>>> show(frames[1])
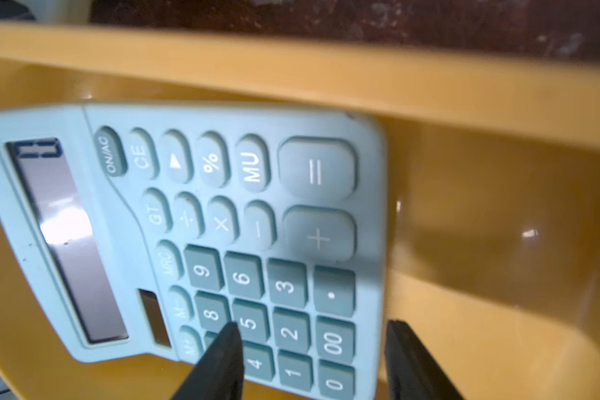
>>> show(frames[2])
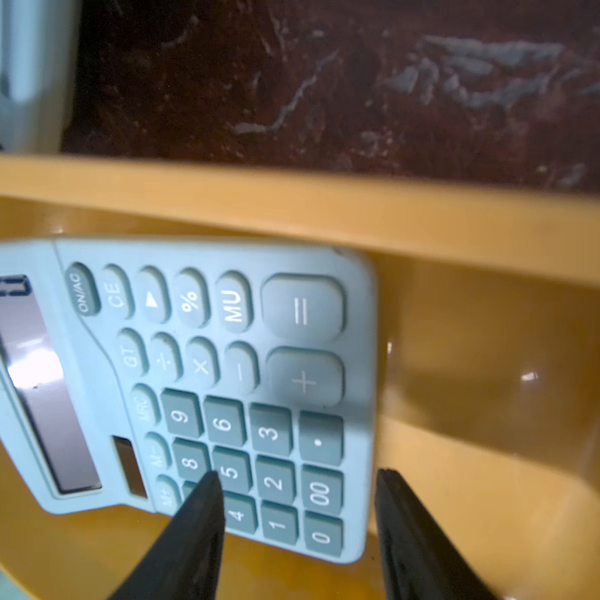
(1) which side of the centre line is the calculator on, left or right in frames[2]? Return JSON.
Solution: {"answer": "left"}
